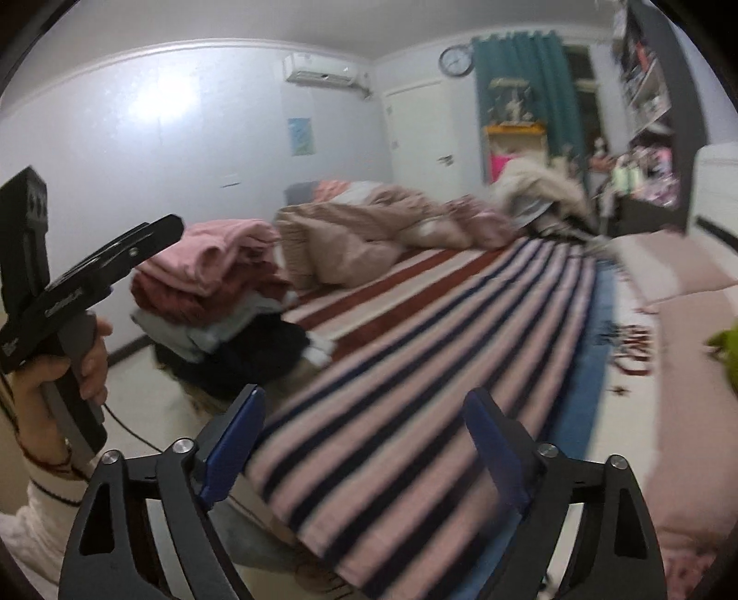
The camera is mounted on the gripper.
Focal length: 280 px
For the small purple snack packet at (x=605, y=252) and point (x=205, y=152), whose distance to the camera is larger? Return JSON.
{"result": null}

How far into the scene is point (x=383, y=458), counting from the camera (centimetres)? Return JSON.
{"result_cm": 34.4}

